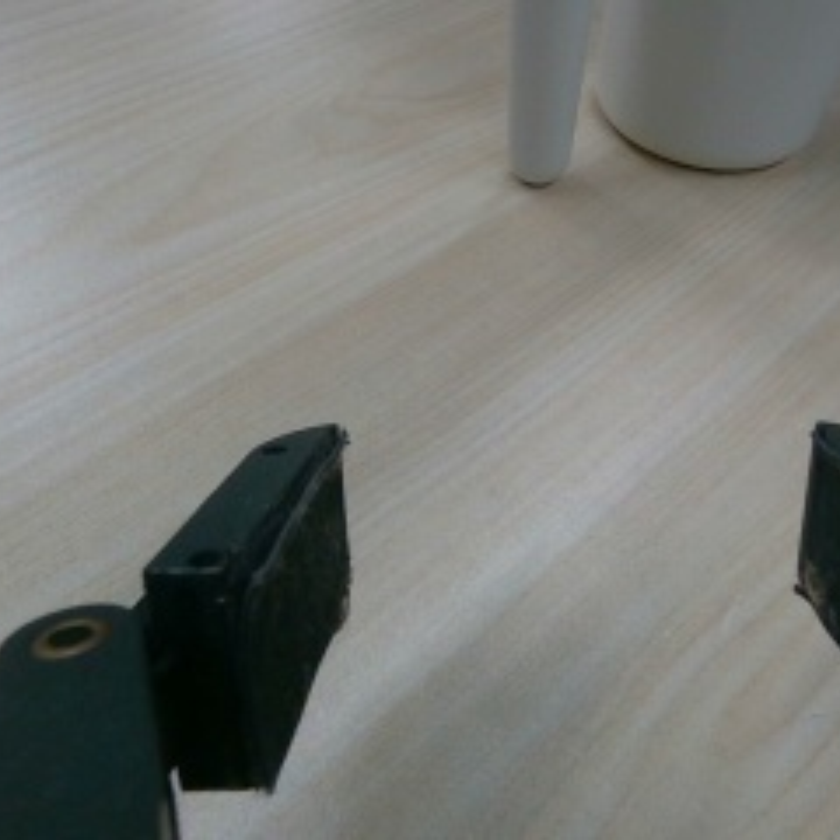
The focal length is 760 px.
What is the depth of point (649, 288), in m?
0.194
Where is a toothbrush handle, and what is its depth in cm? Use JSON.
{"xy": [558, 99], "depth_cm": 19.1}
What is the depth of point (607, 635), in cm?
13.9
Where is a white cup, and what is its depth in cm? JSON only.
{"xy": [722, 68], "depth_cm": 19.6}
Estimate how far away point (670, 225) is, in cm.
20.9
